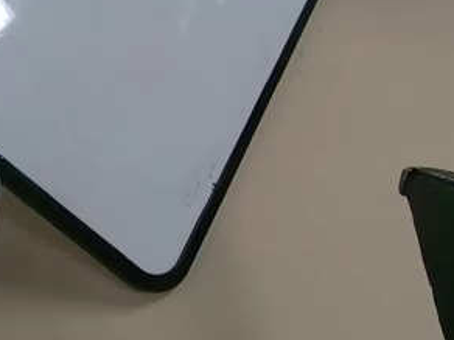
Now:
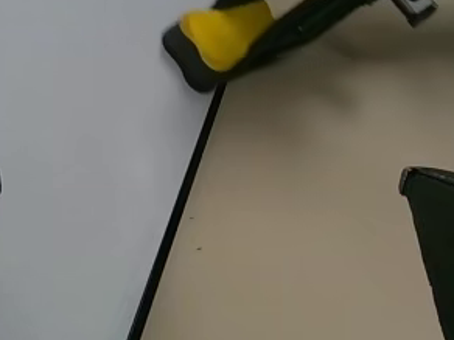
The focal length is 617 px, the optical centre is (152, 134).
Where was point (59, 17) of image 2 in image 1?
out of view
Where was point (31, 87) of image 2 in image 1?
out of view
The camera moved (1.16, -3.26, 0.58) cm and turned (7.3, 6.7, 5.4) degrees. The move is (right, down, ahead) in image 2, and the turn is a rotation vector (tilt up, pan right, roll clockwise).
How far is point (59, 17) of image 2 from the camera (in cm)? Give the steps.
Match in image 1: out of view, so can't triangulate
Depth by eye: about 24.9 cm
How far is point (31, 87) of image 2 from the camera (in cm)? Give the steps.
Match in image 1: out of view, so can't triangulate
Depth by eye: about 22.3 cm
